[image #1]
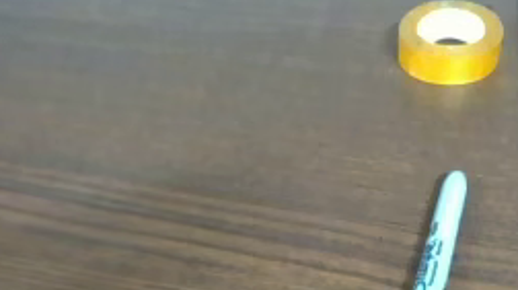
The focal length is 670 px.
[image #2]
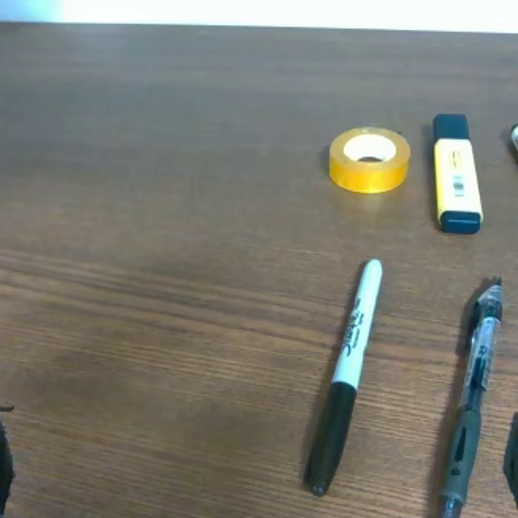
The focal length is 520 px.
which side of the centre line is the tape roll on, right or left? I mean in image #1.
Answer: right
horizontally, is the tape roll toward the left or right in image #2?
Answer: right
